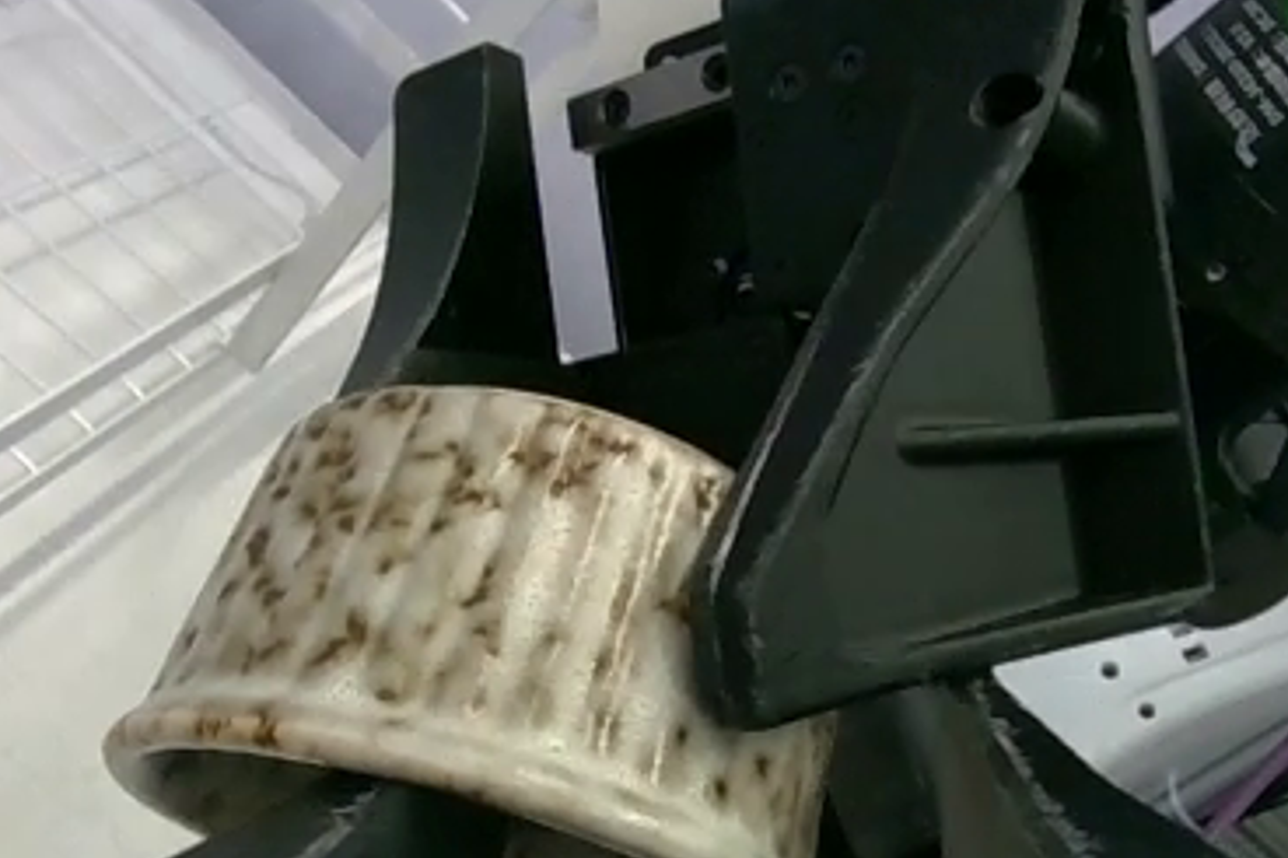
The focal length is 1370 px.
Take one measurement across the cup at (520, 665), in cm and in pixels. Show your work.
True span ≈ 6.5 cm
Edges: (223, 554), (826, 779)
Apparent span = √((826 - 223)² + (779 - 554)²) = 644 px
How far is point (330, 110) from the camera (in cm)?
72.0
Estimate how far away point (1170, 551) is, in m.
0.164
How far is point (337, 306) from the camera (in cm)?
60.8
